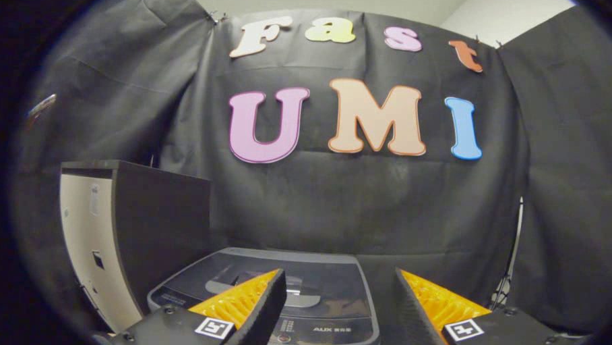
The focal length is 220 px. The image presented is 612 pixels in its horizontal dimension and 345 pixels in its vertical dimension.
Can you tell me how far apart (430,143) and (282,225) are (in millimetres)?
611

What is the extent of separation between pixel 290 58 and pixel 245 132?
1.279ft

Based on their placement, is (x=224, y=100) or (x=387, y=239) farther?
(x=224, y=100)

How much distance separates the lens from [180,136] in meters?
0.75

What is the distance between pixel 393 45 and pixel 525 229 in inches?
44.41

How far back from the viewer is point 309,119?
73.3 centimetres

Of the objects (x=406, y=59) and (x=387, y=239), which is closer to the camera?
(x=387, y=239)

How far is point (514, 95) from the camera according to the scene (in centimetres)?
64.2

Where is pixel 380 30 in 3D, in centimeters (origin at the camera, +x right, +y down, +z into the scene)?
(30.2, -78.6, 79.7)

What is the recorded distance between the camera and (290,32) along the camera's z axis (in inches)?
32.13

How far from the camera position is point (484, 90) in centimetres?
70.5

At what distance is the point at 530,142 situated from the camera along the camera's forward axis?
59.1cm

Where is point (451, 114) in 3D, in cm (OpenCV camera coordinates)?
(55.4, -27.8, 70.6)

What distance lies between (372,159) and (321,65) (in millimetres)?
464

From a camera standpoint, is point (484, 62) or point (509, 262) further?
point (484, 62)

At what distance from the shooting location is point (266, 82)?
2.531ft

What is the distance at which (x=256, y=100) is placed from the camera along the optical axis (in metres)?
0.76

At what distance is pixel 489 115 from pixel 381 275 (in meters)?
0.89

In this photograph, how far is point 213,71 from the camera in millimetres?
802

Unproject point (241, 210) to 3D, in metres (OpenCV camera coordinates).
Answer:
(-0.221, 0.143, 0.717)

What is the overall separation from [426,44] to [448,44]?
14.4 centimetres
